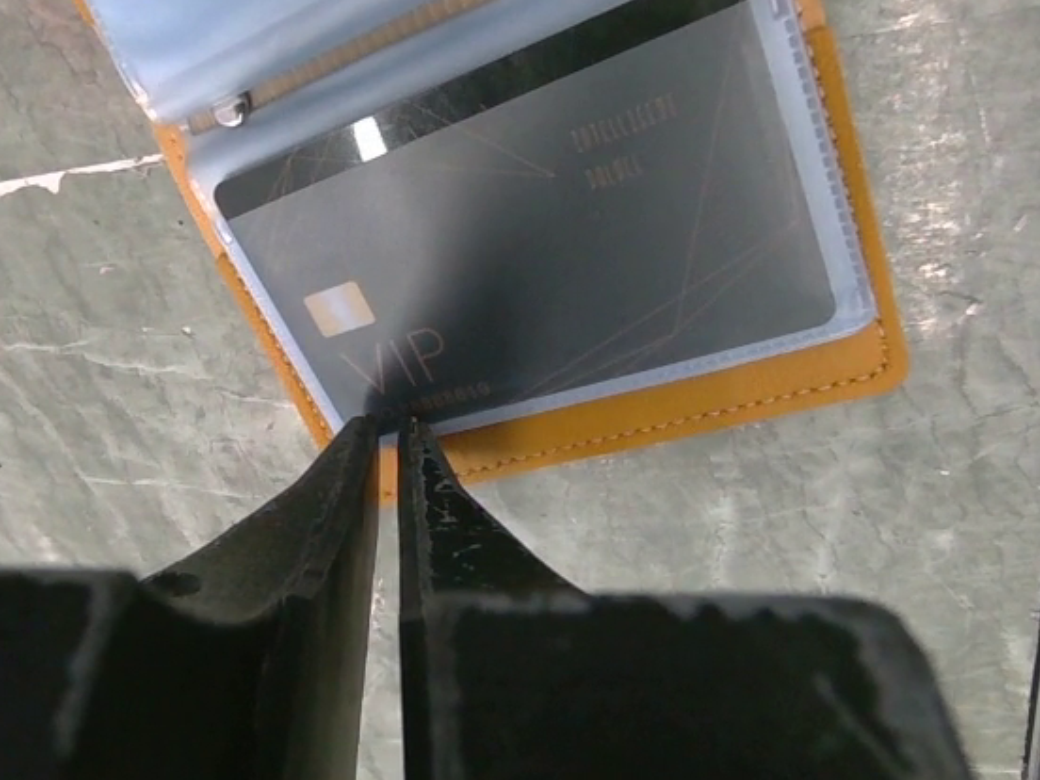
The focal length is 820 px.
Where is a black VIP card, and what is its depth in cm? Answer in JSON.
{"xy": [534, 240], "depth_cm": 12.4}
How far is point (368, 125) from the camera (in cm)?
12.5
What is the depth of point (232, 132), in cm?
13.2
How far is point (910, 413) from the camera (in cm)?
13.6
